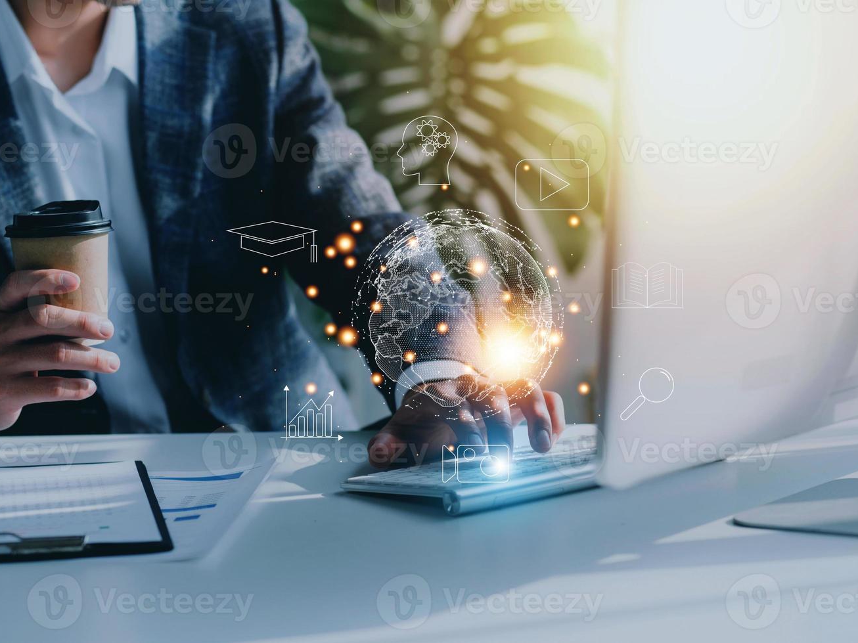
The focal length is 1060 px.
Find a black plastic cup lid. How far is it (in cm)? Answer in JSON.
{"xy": [60, 221], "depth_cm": 80.5}
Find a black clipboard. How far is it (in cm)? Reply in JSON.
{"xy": [2, 544], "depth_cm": 69.7}
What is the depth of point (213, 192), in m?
1.26
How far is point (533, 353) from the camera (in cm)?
91.9
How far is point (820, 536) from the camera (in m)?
0.73
